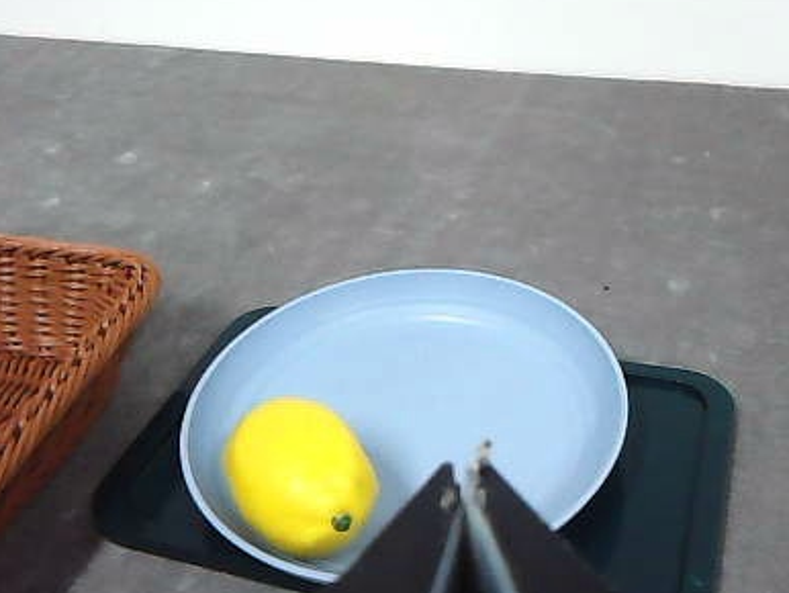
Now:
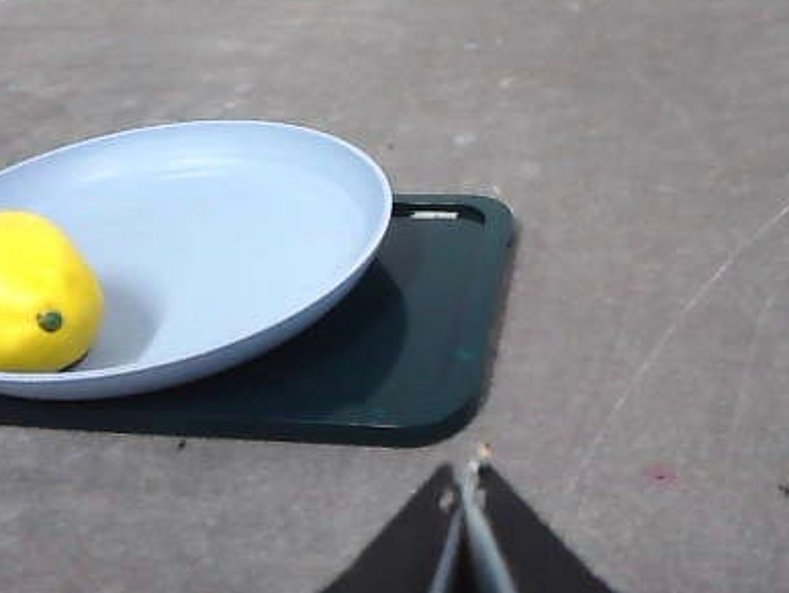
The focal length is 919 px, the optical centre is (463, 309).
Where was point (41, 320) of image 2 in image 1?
[336, 522]
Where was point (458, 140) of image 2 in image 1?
[672, 286]
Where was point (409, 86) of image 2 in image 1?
[621, 210]
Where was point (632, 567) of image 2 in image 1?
out of view
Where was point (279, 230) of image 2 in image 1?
[513, 396]
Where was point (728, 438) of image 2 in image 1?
out of view
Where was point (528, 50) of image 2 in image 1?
[738, 170]
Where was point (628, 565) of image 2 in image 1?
out of view
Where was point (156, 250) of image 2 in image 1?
[403, 405]
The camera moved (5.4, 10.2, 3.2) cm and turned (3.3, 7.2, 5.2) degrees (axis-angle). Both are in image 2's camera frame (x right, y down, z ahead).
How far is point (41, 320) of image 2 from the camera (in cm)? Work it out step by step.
In image 1: (336, 522)
Lens distortion: small
Without the rotation = (336, 522) rotated by (-3.3, -7.2, -5.2) degrees = (236, 601)
Shift in y = 601 − 320 = 281 px
Pixels from centre = 601 − 309 = 292 px
Depth = (focal length × move down − pixels from centre × move ahead) / shift = (919 × 10.2 − 292 × 3.2) / 281 = (9373.8 − 934.4) / 281 = 8439.4 / 281 = 30.0 cm
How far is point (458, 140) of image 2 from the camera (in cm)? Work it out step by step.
In image 1: (672, 286)
Lens distortion: small
Without the rotation = (672, 286) rotated by (-3.3, -7.2, -5.2) degrees = (553, 326)
Shift in y = 326 − 140 = 186 px
Pixels from centre = 326 − 309 = 17 px
Depth = (focal length × move down − pixels from centre × move ahead) / shift = (919 × 10.2 − 17 × 3.2) / 186 = (9373.8 − 54.4) / 186 = 9319.4 / 186 = 50.1 cm
